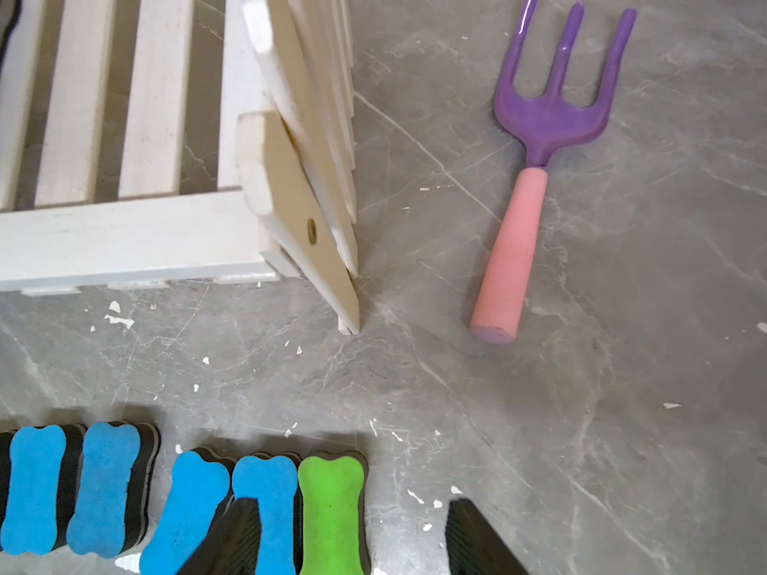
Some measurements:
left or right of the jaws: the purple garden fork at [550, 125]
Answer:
right
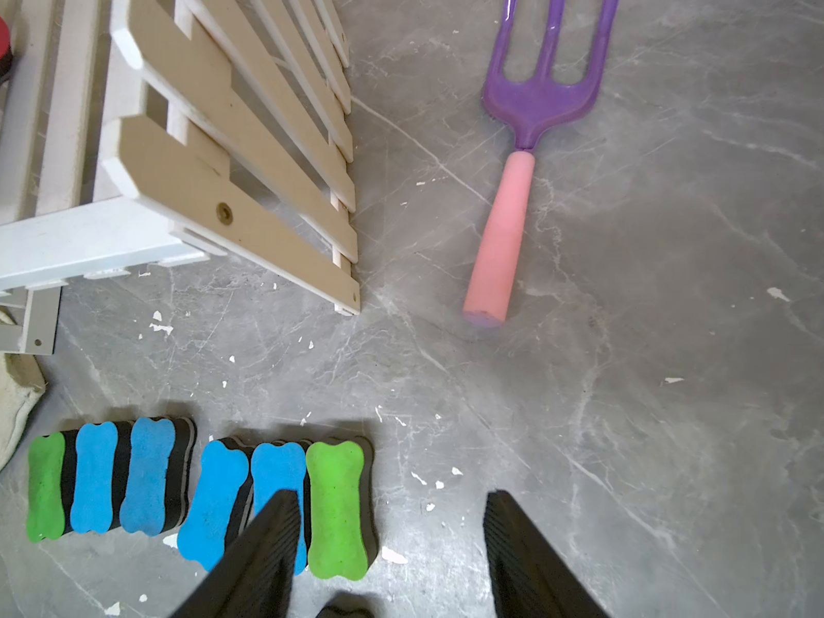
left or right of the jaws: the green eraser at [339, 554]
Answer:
left
